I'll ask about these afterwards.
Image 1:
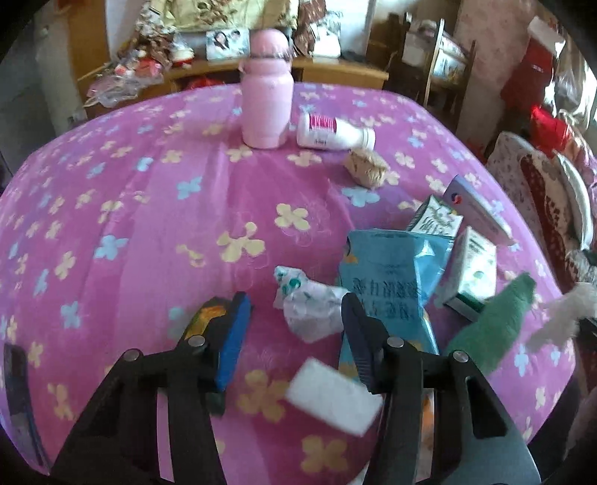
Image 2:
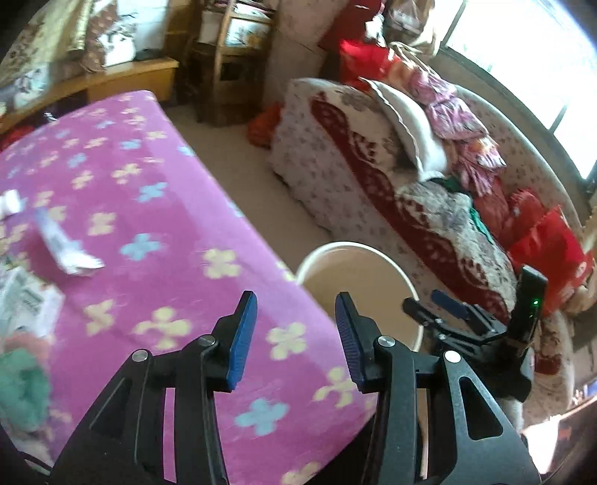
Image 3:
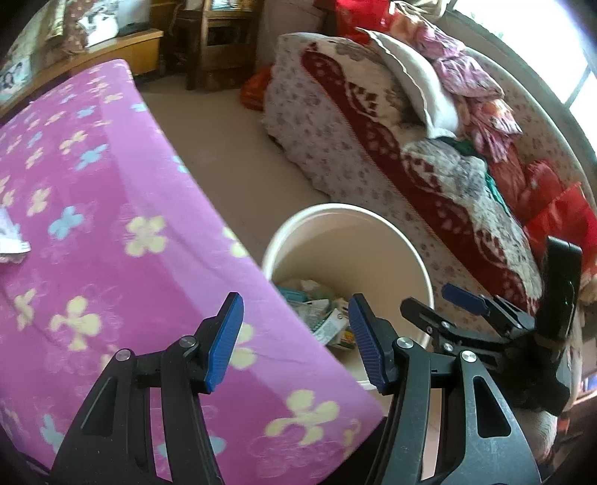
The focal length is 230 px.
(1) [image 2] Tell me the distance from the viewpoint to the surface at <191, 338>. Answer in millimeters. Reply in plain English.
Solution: Approximately 182 millimetres.
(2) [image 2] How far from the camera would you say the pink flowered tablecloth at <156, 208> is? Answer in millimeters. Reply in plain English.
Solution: Its depth is about 251 millimetres.
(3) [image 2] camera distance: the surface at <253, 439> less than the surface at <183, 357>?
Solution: no
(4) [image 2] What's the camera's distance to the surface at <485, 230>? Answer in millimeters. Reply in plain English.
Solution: 635 millimetres from the camera.
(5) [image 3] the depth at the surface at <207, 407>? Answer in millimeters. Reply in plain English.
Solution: The surface at <207, 407> sits about 111 millimetres away.
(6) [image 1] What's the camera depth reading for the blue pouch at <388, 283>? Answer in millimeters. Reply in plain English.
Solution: Approximately 155 millimetres.
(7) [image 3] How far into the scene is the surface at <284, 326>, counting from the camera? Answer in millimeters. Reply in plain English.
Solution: Approximately 155 millimetres.
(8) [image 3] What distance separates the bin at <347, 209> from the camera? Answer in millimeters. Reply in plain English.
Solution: Depth: 344 millimetres.
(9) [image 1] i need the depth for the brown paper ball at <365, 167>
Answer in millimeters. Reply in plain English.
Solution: That's 250 millimetres.
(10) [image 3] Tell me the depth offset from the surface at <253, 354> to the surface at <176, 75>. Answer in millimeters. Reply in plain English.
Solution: The surface at <176, 75> is 959 millimetres farther back.
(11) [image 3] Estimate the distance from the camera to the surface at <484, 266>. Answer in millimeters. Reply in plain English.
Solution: About 425 millimetres from the camera.
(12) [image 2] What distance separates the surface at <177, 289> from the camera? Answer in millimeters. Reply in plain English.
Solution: Maybe 205 millimetres.
